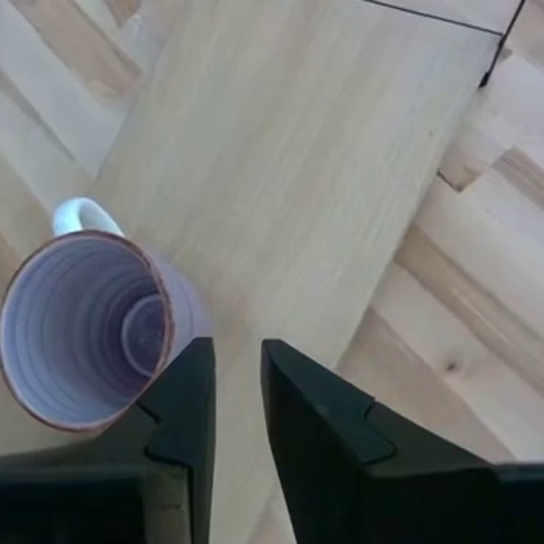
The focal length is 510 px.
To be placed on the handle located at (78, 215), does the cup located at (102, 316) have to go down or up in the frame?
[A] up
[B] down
[A] up
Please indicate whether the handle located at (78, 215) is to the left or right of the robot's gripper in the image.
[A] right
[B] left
[B] left
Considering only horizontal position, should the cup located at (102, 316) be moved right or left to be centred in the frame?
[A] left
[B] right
[B] right
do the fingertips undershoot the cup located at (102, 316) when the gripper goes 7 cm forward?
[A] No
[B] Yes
[B] Yes
